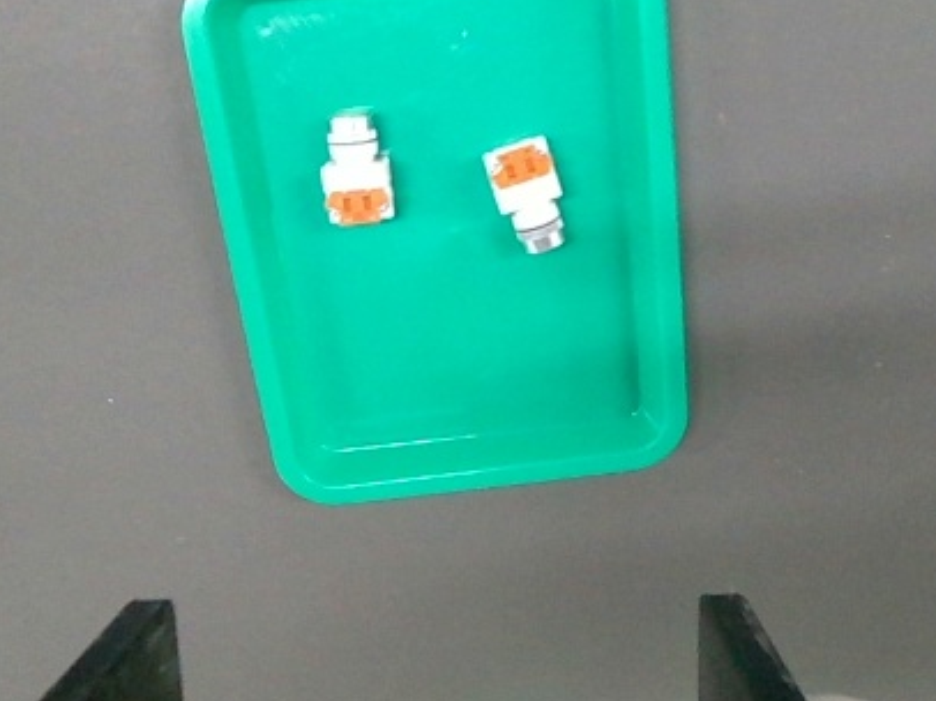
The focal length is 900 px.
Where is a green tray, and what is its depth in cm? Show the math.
Pixel: (432, 356)
Edge pixels: (227, 238), (673, 184)
Span in the image = sqrt((673 - 227)^2 + (238 - 184)^2) = 449 px
True span ≈ 26.5 cm
Depth = focal length * true span / span in the image = 900 * 26.5 / 449 = 53.1 cm
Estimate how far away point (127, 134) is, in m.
0.53
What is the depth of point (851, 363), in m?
0.59
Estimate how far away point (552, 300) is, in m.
0.57
